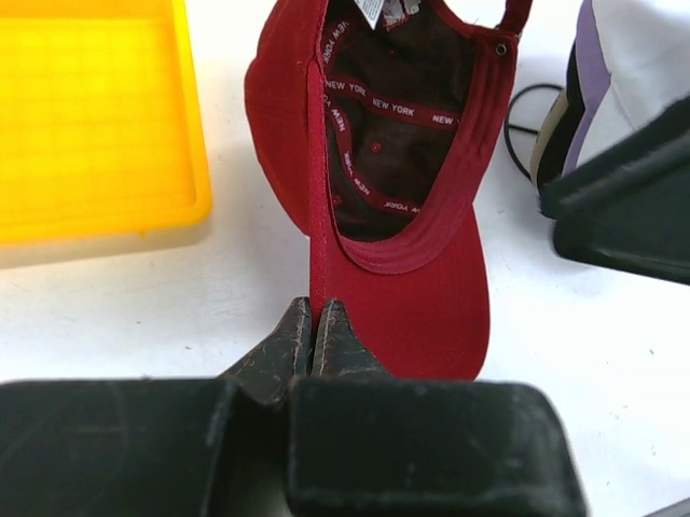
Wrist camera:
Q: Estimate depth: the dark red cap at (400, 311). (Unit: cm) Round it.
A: Looks like 23 cm.
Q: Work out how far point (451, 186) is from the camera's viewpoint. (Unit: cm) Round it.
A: The camera is 28 cm from point (451, 186).
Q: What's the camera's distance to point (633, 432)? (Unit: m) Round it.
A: About 0.45 m from the camera.
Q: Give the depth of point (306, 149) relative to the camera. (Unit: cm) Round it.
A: Maybe 16 cm.
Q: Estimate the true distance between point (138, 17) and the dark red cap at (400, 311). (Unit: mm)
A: 400 mm
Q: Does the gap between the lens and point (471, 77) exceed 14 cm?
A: Yes.
